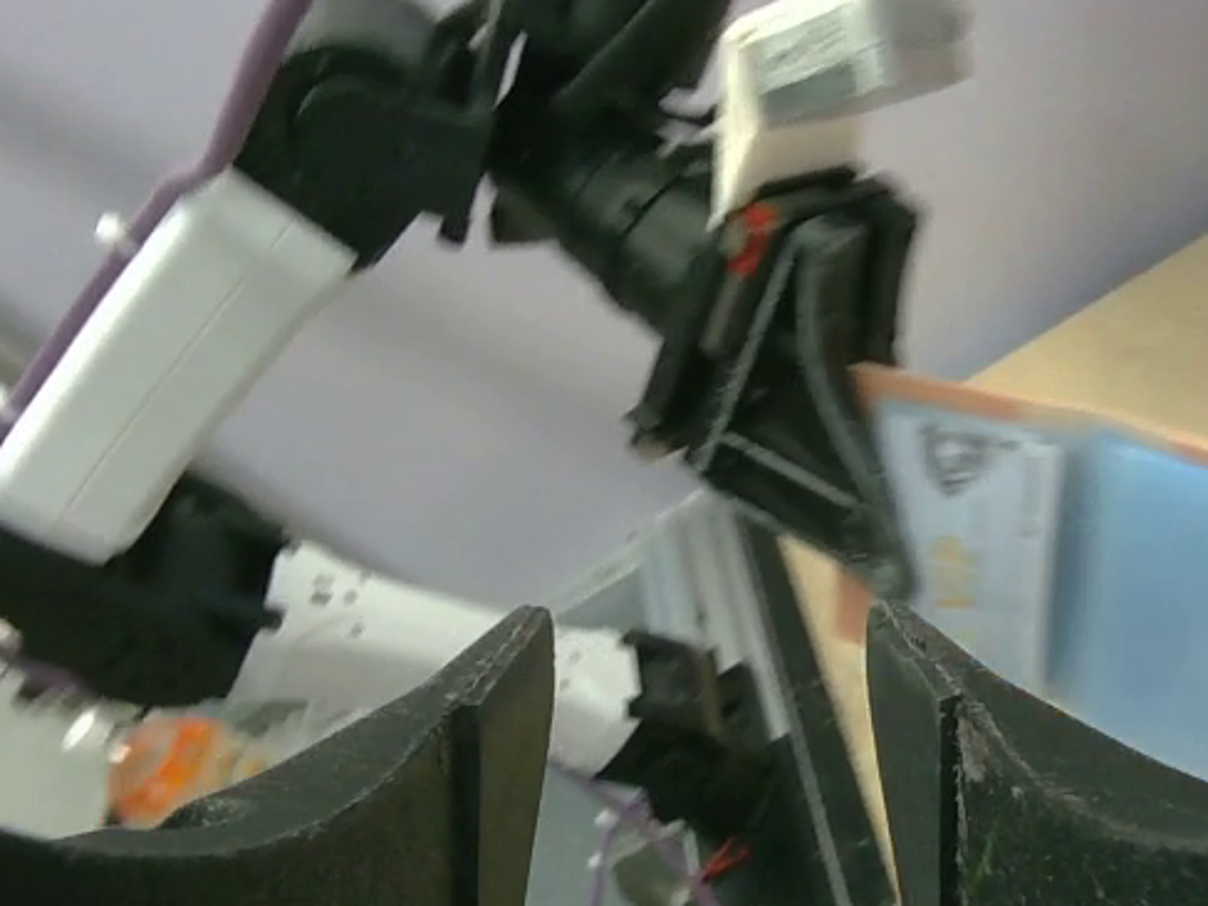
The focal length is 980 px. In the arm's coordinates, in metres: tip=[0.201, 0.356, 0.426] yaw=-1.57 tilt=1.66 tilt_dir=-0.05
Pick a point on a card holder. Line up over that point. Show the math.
Card holder: at (1194, 600)
Where the gripper would land: below the picture
Offset right in the picture ≈ 0.064 m
Offset up in the picture ≈ 0.063 m
Picture right, in the arm's axes = (cos(yaw), sin(yaw)) = (cos(-1.57), sin(-1.57)) = (0.001, -1.000)
Picture up, in the arm's axes = (-sin(yaw), cos(yaw)) = (1.000, 0.001)
Move = offset right · picture right + offset up · picture up = 0.064 · (0.001, -1.000) + 0.063 · (1.000, 0.001) = (0.063, -0.064) m
New position = tip + move = (0.201, 0.356) + (0.063, -0.064) = (0.264, 0.292) m
Length of the move = √(0.063² + (-0.064)²) = 0.090 m
Already lined up (within 0.02 m)? 0.090 ≥ 0.02, so no
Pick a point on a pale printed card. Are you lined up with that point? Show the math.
Pale printed card: at (974, 538)
Where the gripper would land: below the picture
Offset right in the picture ≈ 0.015 m
Offset up in the picture ≈ 0.107 m
Picture right, in the arm's axes = (cos(yaw), sin(yaw)) = (cos(-1.57), sin(-1.57)) = (0.001, -1.000)
Picture up, in the arm's axes = (-sin(yaw), cos(yaw)) = (1.000, 0.001)
Move = offset right · picture right + offset up · picture up = 0.015 · (0.001, -1.000) + 0.107 · (1.000, 0.001) = (0.107, -0.015) m
New position = tip + move = (0.201, 0.356) + (0.107, -0.015) = (0.308, 0.341) m
Length of the move = √(0.107² + (-0.015)²) = 0.108 m
Lined up (within 0.02 m)? 0.108 ≥ 0.02, so no
